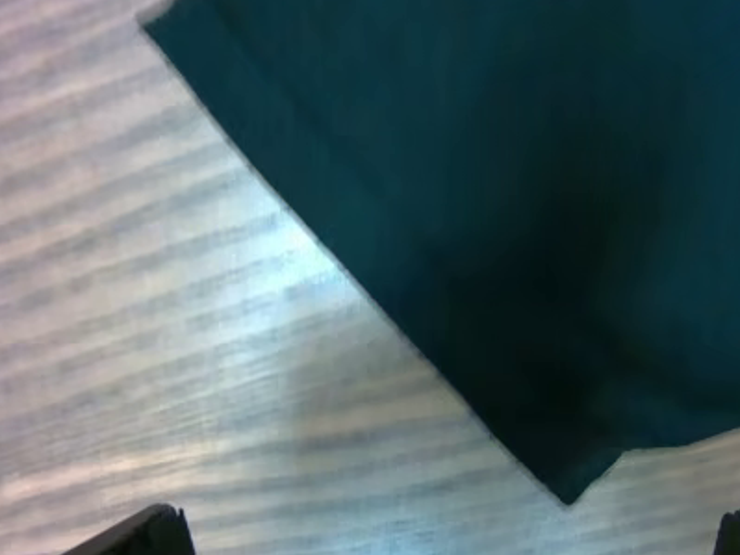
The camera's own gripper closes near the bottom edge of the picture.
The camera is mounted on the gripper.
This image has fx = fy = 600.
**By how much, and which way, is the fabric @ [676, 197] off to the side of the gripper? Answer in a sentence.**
Laterally, the fabric @ [676, 197] lies away from the gripper tips by 5.4 centimeters to the right.

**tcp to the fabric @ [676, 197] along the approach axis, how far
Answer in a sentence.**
Depth-wise, along the approach, the fabric @ [676, 197] lies in front of the fingers by 7.3 centimeters.

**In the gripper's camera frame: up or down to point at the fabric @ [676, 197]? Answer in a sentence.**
As shown by the wrist cam, the gripper reaches the fabric @ [676, 197] in aim by moving up.

